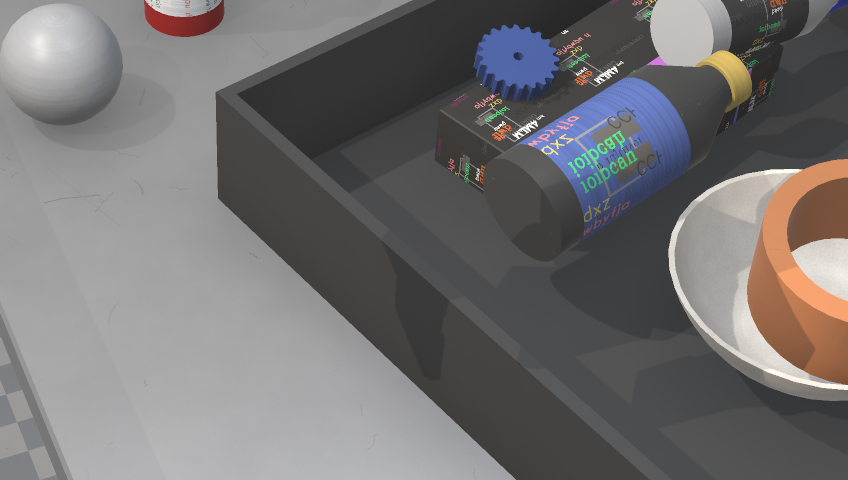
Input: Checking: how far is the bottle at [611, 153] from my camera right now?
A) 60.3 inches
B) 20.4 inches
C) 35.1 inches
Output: C)
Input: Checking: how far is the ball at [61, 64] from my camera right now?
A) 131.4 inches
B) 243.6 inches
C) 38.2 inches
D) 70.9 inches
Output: C)
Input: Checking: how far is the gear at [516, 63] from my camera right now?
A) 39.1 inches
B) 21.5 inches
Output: A)
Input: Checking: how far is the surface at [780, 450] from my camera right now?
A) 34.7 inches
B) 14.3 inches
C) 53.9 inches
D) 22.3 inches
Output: A)
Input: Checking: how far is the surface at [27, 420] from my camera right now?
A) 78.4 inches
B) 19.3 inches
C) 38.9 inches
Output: A)
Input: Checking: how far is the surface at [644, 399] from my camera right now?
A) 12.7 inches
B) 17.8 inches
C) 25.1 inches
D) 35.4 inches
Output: D)
